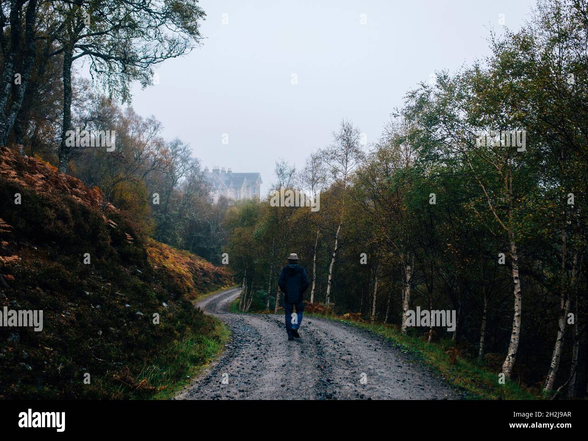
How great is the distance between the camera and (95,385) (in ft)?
19.4

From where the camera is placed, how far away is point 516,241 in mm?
10964

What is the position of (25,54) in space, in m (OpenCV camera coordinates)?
(-15.03, -9.29, 15.41)

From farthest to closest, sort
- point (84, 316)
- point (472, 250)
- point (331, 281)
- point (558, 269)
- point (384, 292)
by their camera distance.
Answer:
point (384, 292) > point (331, 281) > point (472, 250) > point (558, 269) > point (84, 316)

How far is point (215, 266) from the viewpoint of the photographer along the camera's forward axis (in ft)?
209

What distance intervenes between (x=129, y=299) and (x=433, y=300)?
2732cm

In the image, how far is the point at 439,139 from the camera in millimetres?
15350

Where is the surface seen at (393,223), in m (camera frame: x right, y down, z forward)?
(7.19, 0.23, 19.79)

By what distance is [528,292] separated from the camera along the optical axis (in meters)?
20.8

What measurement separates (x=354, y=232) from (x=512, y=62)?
54.9ft

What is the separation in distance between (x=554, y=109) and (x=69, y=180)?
21.5 meters

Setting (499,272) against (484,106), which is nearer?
(484,106)

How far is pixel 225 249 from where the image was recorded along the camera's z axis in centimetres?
4141

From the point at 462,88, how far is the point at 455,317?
17.1 metres

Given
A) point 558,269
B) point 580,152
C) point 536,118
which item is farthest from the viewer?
point 558,269

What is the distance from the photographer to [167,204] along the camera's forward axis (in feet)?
187

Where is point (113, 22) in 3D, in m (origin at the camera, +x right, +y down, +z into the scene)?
(-10.43, -11.42, 15.88)

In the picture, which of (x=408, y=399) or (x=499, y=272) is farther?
(x=499, y=272)

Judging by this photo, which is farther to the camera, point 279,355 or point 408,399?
point 279,355

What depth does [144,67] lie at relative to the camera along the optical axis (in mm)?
18564

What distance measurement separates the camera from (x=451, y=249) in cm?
1582

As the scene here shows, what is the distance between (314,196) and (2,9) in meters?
26.3

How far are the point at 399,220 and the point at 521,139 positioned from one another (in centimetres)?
844
